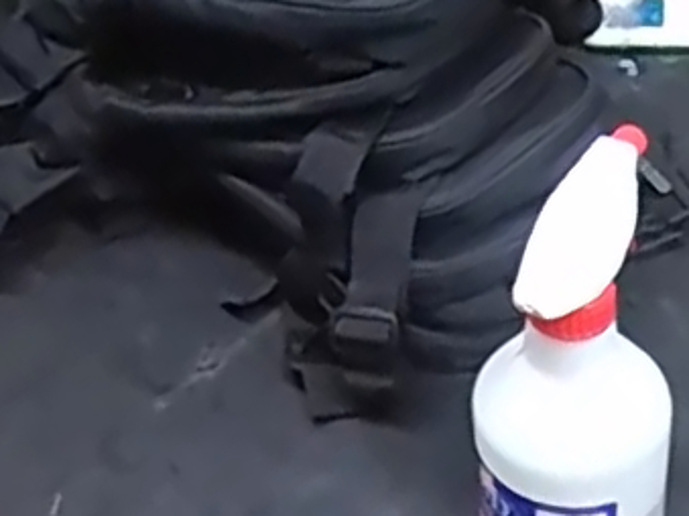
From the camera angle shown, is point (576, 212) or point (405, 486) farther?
point (405, 486)

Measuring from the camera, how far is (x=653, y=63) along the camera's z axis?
2.592 feet

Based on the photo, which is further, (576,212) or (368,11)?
(368,11)

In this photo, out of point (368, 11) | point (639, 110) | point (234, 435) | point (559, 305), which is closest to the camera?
point (559, 305)

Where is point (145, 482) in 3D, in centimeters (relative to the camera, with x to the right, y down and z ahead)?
(-9.8, 11.0, 57.8)

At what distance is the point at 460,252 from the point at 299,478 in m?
0.134

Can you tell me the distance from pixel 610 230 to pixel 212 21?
0.269 meters

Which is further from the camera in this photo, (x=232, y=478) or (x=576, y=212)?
(x=232, y=478)

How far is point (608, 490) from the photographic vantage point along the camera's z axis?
451 millimetres

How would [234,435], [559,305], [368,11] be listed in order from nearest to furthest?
[559,305] → [368,11] → [234,435]

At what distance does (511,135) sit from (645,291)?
5.14 inches

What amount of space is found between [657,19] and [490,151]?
0.299m

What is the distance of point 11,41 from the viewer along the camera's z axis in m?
0.705

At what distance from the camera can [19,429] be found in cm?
62.5

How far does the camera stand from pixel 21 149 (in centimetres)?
67.3

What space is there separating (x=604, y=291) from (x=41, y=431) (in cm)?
33.2

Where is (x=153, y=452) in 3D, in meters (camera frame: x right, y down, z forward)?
(-0.097, 0.098, 0.594)

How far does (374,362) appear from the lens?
1.844 ft

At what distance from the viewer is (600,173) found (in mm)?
419

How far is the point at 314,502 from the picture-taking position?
1.830 ft

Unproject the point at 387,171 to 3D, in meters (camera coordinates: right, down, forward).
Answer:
(0.021, -0.042, 0.565)

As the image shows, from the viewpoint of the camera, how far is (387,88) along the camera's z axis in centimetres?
56.6

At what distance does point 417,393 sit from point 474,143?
0.130m
